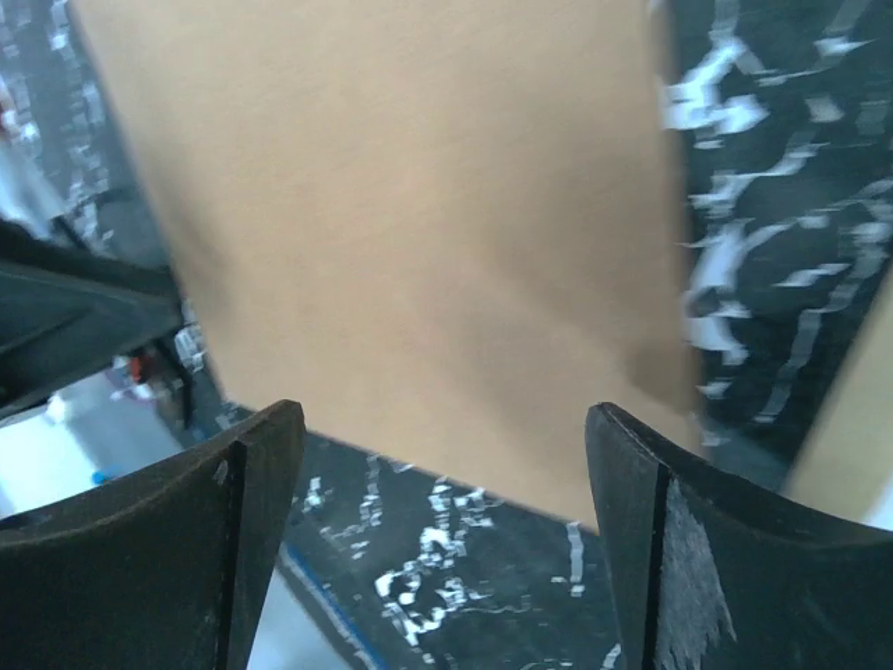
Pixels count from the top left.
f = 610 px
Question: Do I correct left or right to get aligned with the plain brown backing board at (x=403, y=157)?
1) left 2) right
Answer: 1

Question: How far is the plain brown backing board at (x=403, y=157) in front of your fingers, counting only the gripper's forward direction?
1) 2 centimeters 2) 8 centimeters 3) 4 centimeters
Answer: 2

